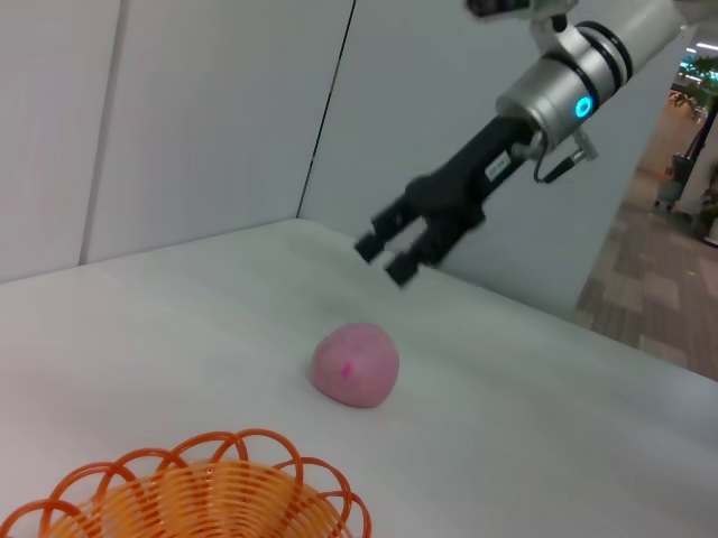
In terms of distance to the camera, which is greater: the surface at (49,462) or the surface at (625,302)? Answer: The surface at (625,302).
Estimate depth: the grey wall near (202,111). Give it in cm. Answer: Around 65.7 centimetres.
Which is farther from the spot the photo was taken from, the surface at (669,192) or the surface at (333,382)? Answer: The surface at (669,192).
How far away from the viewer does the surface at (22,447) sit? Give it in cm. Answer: Around 36.1 centimetres.
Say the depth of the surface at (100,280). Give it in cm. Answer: Around 57.3 centimetres.
